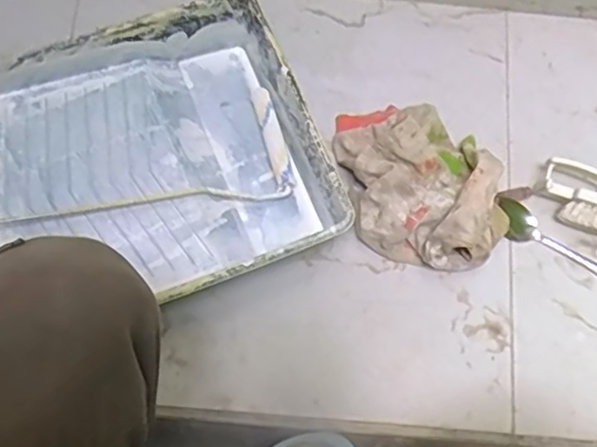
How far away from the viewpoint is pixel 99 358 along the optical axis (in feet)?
1.070

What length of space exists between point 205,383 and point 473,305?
11.12 inches

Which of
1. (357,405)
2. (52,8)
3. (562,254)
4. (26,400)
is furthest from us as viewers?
(52,8)

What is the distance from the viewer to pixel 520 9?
760 millimetres

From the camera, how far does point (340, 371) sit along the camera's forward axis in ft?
2.026

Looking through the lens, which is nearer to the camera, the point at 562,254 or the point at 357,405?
the point at 357,405

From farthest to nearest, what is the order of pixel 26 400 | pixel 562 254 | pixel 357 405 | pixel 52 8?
pixel 52 8, pixel 562 254, pixel 357 405, pixel 26 400

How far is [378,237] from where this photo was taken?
0.629 meters

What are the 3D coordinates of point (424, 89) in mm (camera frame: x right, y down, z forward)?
(143, -151, 736)

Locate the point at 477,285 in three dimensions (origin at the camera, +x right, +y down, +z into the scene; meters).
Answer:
(0.185, 0.065, 0.651)

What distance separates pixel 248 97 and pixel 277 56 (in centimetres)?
6.3

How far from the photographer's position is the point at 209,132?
678 mm

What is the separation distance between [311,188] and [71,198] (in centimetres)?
24.2

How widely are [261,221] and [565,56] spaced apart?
15.97 inches

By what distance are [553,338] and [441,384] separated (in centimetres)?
12.8

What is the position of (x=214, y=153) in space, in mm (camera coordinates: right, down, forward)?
(-89, -73, 670)

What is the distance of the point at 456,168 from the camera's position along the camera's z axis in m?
0.670

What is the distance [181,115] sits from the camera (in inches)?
26.56

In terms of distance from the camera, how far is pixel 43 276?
0.318 meters

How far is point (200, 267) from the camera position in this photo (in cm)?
60.7

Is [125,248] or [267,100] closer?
[125,248]

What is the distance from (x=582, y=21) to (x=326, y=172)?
0.386 meters

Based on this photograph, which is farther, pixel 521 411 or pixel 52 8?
pixel 52 8
